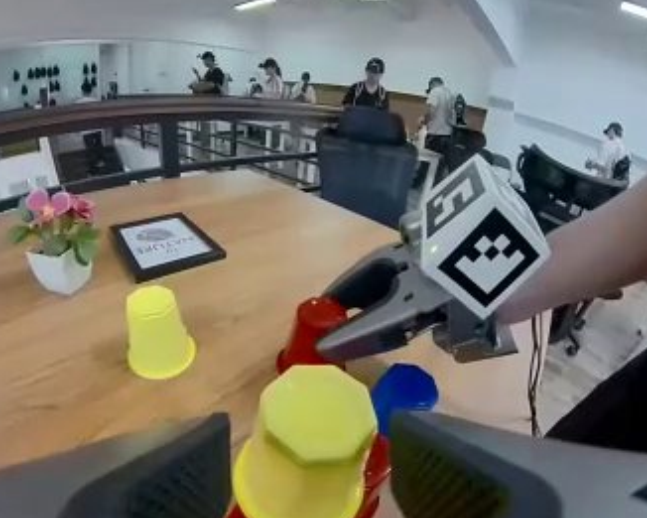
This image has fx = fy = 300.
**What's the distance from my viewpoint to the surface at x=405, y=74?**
Close to 14 feet.

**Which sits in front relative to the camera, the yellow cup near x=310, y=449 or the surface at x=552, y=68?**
Pretty sure it's the yellow cup near x=310, y=449.

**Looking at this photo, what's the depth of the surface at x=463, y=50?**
Around 12 feet.

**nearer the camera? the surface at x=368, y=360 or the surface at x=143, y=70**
It's the surface at x=368, y=360.

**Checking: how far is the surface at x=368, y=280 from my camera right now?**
1 foot or so.

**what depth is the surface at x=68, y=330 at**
That's 1 foot.

